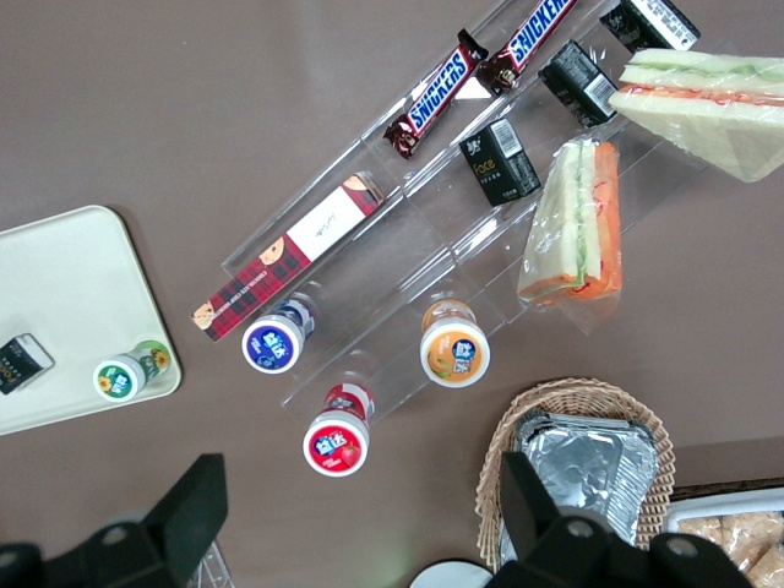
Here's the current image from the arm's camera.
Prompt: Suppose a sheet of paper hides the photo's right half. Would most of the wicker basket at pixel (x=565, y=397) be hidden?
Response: yes

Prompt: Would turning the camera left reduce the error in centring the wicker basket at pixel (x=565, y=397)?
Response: no

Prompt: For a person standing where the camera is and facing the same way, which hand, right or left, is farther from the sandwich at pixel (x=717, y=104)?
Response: left

